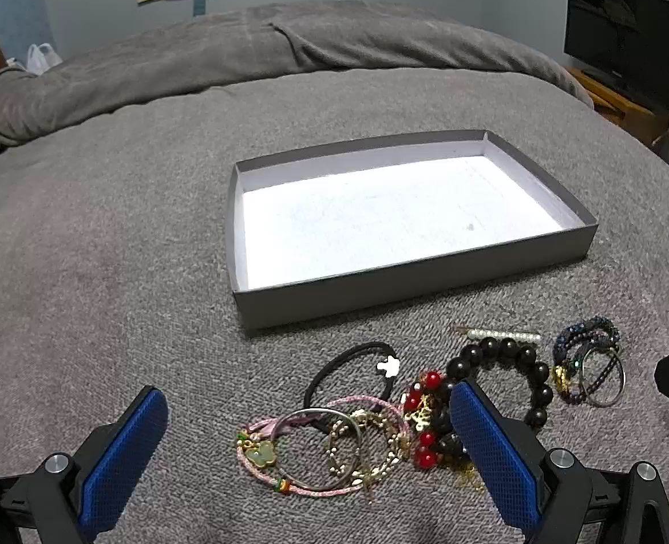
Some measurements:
Q: How far is the point at (222, 3) away from the point at (443, 36) (mm)? Reply in plain English.
A: Looks like 1757 millimeters.
Q: Along the viewing direction, how far away is the point at (536, 63) (mm)? Reply in plain English.
A: The depth is 700 millimeters.
Q: the depth at the point at (430, 249) (mm)? Reply in plain English.
A: Approximately 275 millimeters.
Q: How far does the point at (336, 161) lie from the point of view of this shot (mm)? Reply in plain English.
A: 359 millimeters.
Q: How far is the point at (536, 63) from the point at (568, 236) (mm)? Reply in plain English.
A: About 788 millimeters, straight-line.
Q: I'm wondering how far the point at (430, 249) is from the point at (336, 161). [mm] Reply in plain English.
A: Roughly 148 millimeters.
Q: By how much does the camera's distance to the point at (443, 36) exceed its distance to the point at (568, 236) (mm)? Reply in plain English.
A: Around 456 millimeters, I think.
Q: I'd like the distance from the camera to the point at (570, 59). [mm] Reply in plain English.
A: About 1281 millimeters from the camera.
